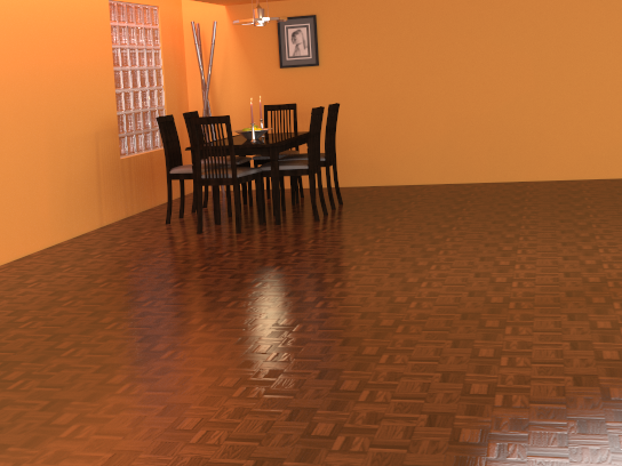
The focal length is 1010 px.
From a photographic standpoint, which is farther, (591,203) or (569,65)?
(569,65)

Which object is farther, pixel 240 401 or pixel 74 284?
pixel 74 284

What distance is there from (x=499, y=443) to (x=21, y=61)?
4510 millimetres

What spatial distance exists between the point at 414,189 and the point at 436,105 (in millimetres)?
778

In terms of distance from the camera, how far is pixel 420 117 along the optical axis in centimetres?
895

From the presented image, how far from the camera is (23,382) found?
12.0ft

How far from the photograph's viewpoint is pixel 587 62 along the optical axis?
28.2ft

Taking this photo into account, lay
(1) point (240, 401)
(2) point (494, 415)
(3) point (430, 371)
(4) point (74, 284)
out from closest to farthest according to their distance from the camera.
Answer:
(2) point (494, 415), (1) point (240, 401), (3) point (430, 371), (4) point (74, 284)

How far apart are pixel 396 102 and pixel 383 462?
647 centimetres

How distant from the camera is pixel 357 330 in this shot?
4150mm

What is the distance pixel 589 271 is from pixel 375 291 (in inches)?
42.1

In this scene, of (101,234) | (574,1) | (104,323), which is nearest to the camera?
(104,323)

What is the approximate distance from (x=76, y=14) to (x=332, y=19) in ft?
8.76

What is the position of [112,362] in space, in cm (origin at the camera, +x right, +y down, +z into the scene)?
(-75, 49, 385)

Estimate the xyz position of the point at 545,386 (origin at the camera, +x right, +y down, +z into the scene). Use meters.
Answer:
(0.74, 0.49, 3.35)

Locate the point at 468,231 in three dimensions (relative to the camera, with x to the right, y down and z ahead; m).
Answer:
(0.97, -0.02, 6.43)

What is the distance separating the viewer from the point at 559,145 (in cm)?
874

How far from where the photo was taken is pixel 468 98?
8.84 metres

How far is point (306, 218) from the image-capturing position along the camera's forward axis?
7354 millimetres

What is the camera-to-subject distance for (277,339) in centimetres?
407

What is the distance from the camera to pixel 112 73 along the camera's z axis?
7.72 m

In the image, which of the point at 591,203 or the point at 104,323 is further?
the point at 591,203

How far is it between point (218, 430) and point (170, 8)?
21.5 ft
